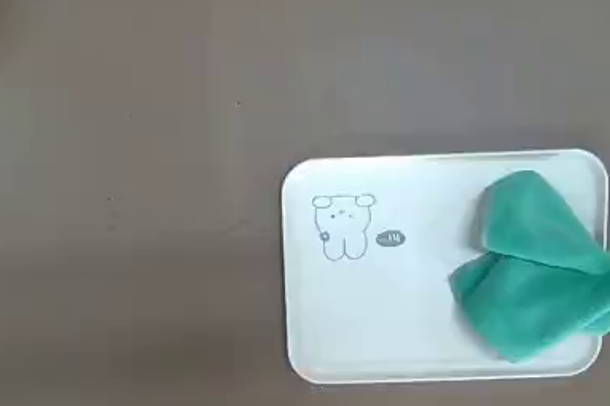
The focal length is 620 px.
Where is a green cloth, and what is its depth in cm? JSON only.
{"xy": [545, 285], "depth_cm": 55.7}
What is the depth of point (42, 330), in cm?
61.6
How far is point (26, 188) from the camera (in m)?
0.596
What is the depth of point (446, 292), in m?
0.602
